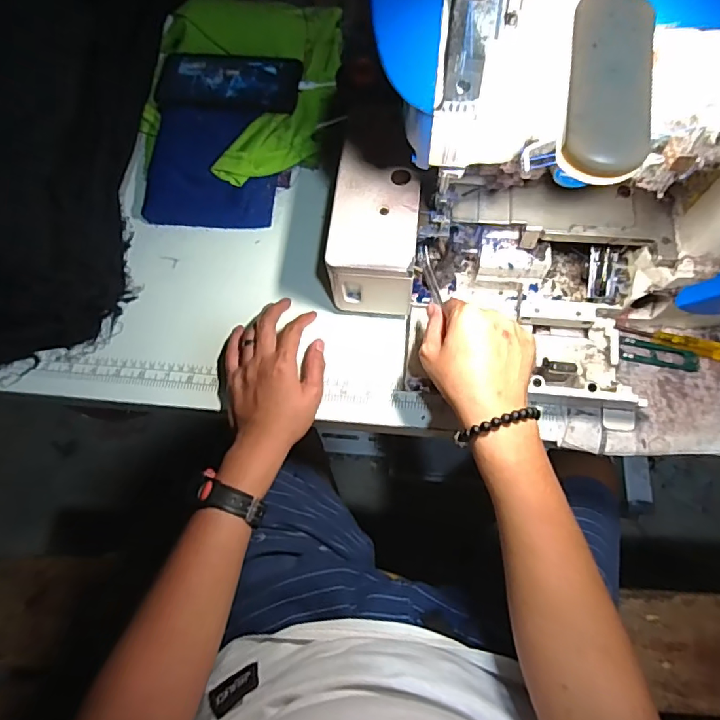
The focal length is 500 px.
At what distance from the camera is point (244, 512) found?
16.32 inches

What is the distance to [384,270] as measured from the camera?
0.420 meters

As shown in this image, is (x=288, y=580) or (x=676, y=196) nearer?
(x=676, y=196)

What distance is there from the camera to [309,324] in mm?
509

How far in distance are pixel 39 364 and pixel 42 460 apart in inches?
35.11

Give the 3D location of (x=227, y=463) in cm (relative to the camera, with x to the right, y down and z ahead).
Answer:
(-11.6, 9.0, 44.1)

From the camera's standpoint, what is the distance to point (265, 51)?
1.926ft

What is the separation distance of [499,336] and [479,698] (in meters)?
0.276

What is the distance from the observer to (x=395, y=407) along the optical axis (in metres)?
0.479

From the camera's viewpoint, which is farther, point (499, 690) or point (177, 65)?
point (177, 65)

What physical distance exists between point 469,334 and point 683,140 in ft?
0.579

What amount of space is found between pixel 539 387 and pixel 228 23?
0.545 m

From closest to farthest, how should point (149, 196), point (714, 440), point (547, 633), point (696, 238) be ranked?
point (547, 633)
point (696, 238)
point (714, 440)
point (149, 196)

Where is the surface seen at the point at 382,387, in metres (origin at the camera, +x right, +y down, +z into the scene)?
(0.023, 0.026, 0.489)

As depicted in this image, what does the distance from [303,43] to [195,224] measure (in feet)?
0.844

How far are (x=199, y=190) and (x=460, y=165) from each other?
32.7 centimetres

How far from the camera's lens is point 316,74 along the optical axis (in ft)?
1.920

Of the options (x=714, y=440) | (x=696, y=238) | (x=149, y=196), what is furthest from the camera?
(x=149, y=196)

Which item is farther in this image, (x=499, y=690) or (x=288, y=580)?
(x=288, y=580)

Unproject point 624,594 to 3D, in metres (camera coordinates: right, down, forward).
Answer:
(0.312, 0.275, 0.583)

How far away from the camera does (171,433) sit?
1.249m

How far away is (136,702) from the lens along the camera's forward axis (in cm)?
32.7

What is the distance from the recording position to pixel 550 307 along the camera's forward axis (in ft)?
1.531
